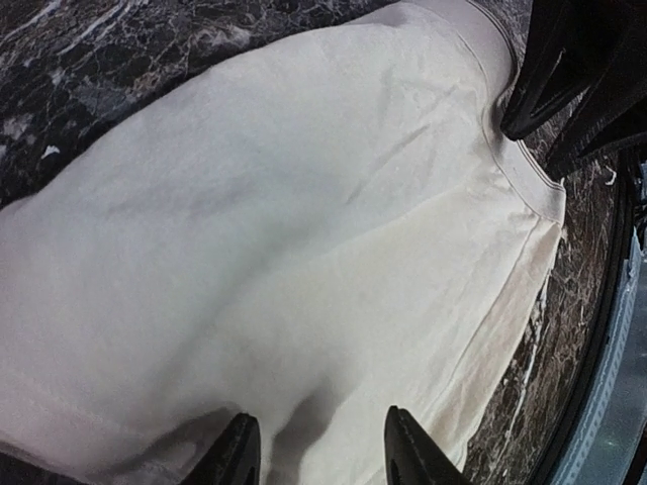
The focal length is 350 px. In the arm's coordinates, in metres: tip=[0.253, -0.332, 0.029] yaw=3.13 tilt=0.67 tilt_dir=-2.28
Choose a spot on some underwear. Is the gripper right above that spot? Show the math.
Underwear: at (303, 232)
Spot straight below the gripper: (306, 414)
Offset right in the picture ≈ -0.004 m
Offset up in the picture ≈ 0.058 m
Picture right, in the arm's axes = (cos(yaw), sin(yaw)) = (cos(3.13), sin(3.13)) = (-1.000, 0.012)
Picture up, in the arm's axes = (-sin(yaw), cos(yaw)) = (-0.012, -1.000)
Move = offset right · picture right + offset up · picture up = -0.004 · (-1.000, 0.012) + 0.058 · (-0.012, -1.000) = (0.003, -0.058) m
New position = tip + move = (0.253, -0.332) + (0.003, -0.058) = (0.256, -0.390) m
Length of the move = √(0.003² + (-0.058)²) = 0.058 m
Lined up (within 0.02 m)? 0.058 ≥ 0.02, so no
